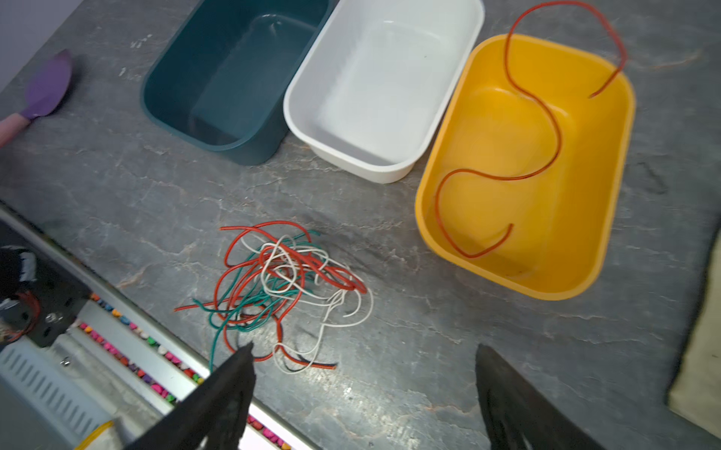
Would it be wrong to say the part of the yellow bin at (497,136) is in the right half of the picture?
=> no
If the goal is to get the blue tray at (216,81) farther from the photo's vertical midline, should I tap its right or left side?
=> right
